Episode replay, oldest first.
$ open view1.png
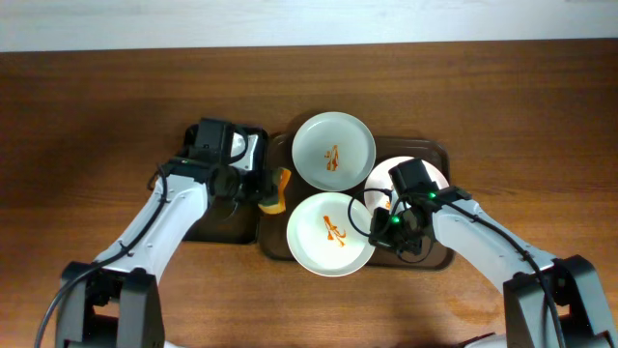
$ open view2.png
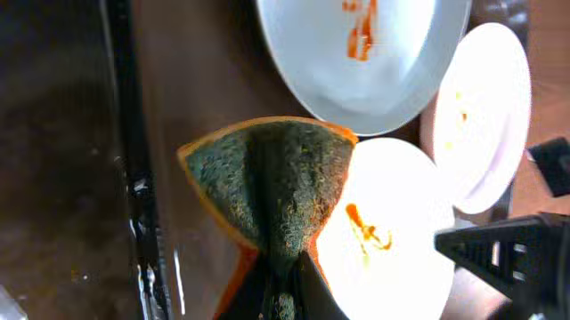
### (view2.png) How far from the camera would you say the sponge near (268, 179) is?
Roughly 8.7 centimetres.

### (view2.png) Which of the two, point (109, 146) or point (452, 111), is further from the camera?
The more distant is point (452, 111).

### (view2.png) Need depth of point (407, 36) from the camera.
Around 23.1 centimetres.

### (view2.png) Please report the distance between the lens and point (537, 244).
About 21.1 centimetres.

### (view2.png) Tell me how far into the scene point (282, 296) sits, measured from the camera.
Roughly 7.9 centimetres from the viewpoint.

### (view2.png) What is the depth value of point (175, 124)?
Looks like 15.3 centimetres.

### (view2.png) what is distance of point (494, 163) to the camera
Around 33.5 centimetres.

